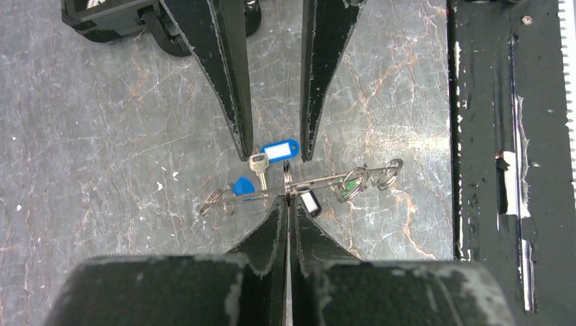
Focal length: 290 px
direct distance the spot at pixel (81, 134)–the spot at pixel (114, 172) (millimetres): 75
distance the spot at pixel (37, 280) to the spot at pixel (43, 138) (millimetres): 186
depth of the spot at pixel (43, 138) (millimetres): 401
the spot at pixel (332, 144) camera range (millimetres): 351
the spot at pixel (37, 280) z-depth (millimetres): 374
